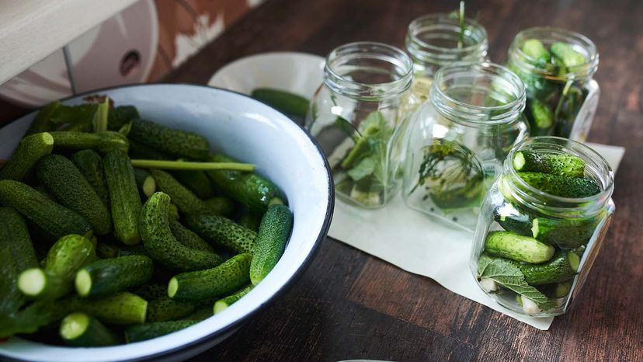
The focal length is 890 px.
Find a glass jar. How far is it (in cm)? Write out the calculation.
Location: (543, 227)
Edges: (511, 309), (578, 143)
Apparent size = √((578 − 511)² + (309 − 143)²) = 179 px
Actual size ≈ 14.2 cm
Distance from the camera = focal length × actual size / apparent size = 890 × 14.2 / 179 = 70.6 cm
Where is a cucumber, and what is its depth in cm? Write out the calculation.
Location: (123, 196)
Edges: (115, 150), (130, 245)
Apparent size = √((130 − 115)² + (245 − 150)²) = 96 px
Actual size ≈ 7.8 cm
Distance from the camera = focal length × actual size / apparent size = 890 × 7.8 / 96 = 72.3 cm
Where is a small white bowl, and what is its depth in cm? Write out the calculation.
Location: (272, 74)
Edges: (210, 78), (322, 71)
Apparent size = √((322 − 210)² + (78 − 71)²) = 112 px
Actual size ≈ 12.6 cm
Distance from the camera = focal length × actual size / apparent size = 890 × 12.6 / 112 = 100.1 cm
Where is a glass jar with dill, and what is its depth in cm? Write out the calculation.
Location: (461, 140)
Edges: (429, 213), (494, 64)
Apparent size = √((494 − 429)² + (213 − 64)²) = 163 px
Actual size ≈ 14.8 cm
Distance from the camera = focal length × actual size / apparent size = 890 × 14.8 / 163 = 80.8 cm
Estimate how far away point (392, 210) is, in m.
0.845
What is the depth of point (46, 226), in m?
0.686
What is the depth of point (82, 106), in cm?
78.8
